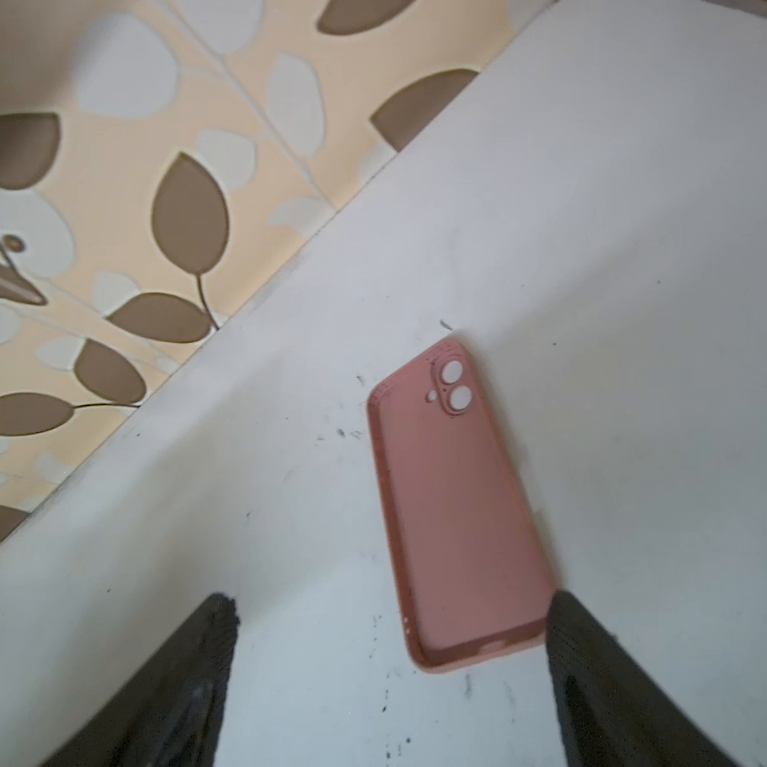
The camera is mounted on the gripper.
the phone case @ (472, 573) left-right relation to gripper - Right
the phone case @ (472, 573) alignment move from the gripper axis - 4 centimeters right; 8 centimeters down
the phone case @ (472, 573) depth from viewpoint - 20 centimeters
